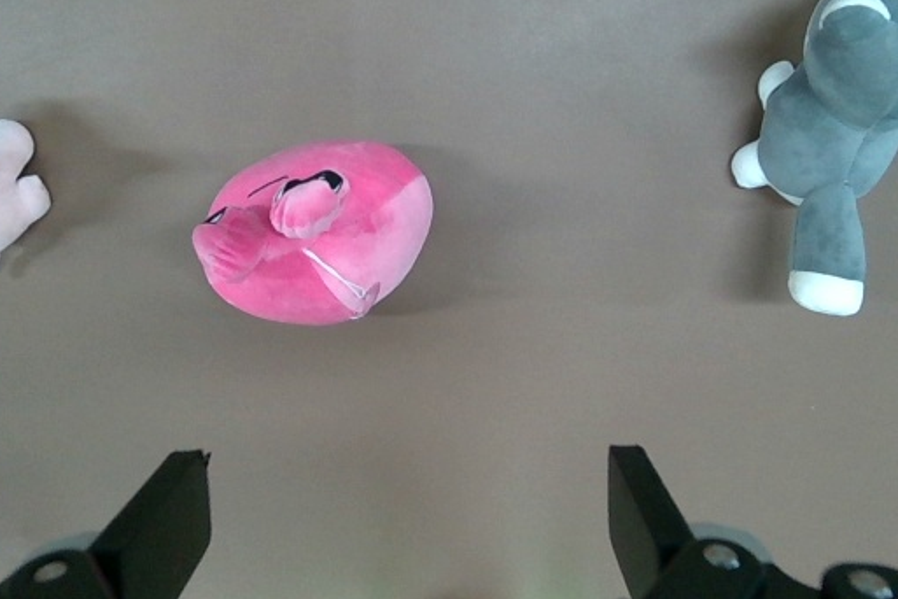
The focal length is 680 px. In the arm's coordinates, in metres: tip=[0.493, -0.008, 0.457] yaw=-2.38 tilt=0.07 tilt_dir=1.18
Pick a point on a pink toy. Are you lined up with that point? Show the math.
Pink toy: at (319, 230)
Spot straight below the gripper: (470, 204)
Error right in the picture ≈ -0.094 m
Error up in the picture ≈ 0.007 m, after correcting for the viewing angle (in raw pixels, the point is below the landing spot)
Picture right, in the arm's axes = (cos(yaw), sin(yaw)) = (cos(-2.38), sin(-2.38)) = (-0.724, -0.690)
Picture up, in the arm's axes = (-sin(yaw), cos(yaw)) = (0.690, -0.724)
Move = error right × picture right + error up × picture up = -0.094 × (-0.724, -0.690) + 0.007 × (0.690, -0.724) = (0.073, 0.060) m
New position = tip + move = (0.493, -0.008) + (0.073, 0.060) = (0.566, 0.052) m
Length of the move = √(0.073² + 0.060²) = 0.094 m
Lined up (within 0.02 m)? 0.094 ≥ 0.02, so no
